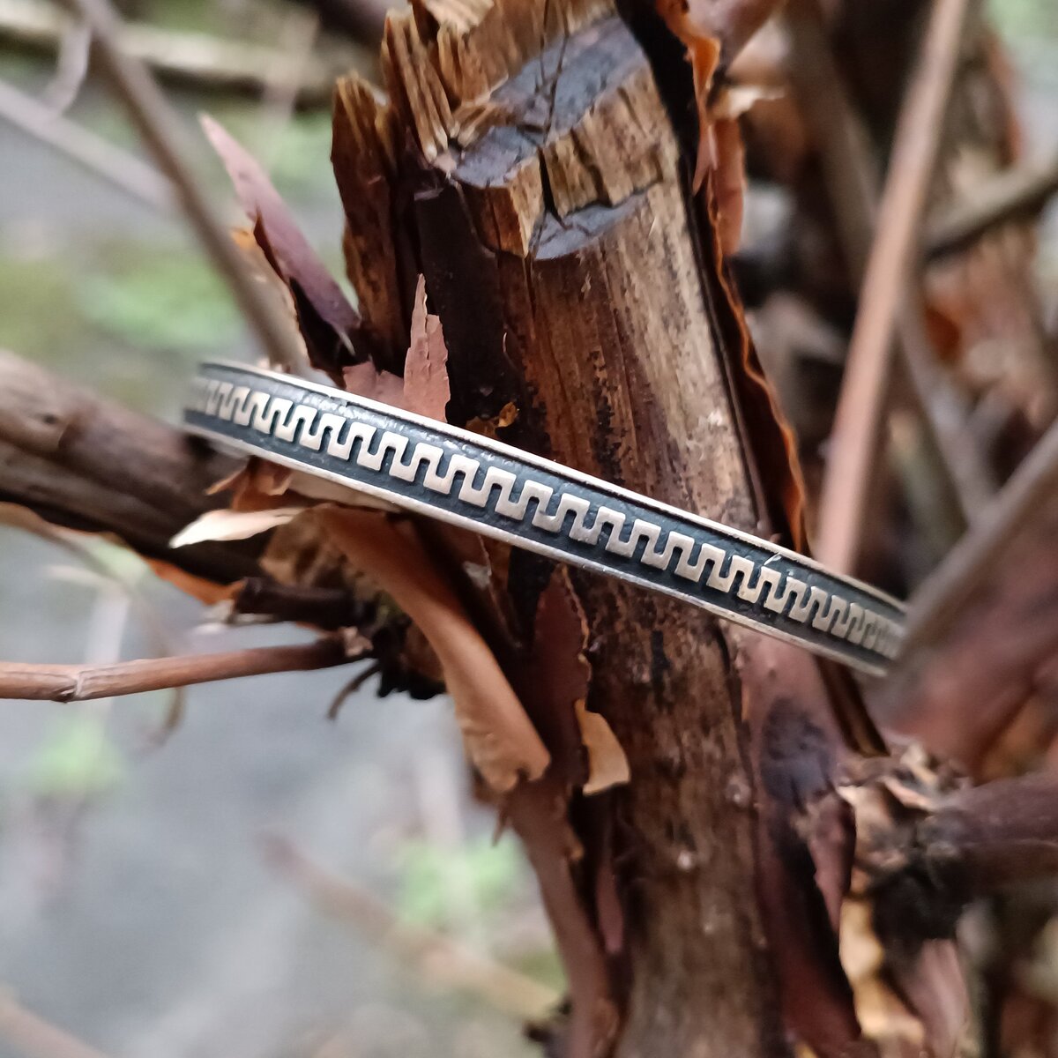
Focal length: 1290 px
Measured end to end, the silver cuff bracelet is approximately 2.4 in.
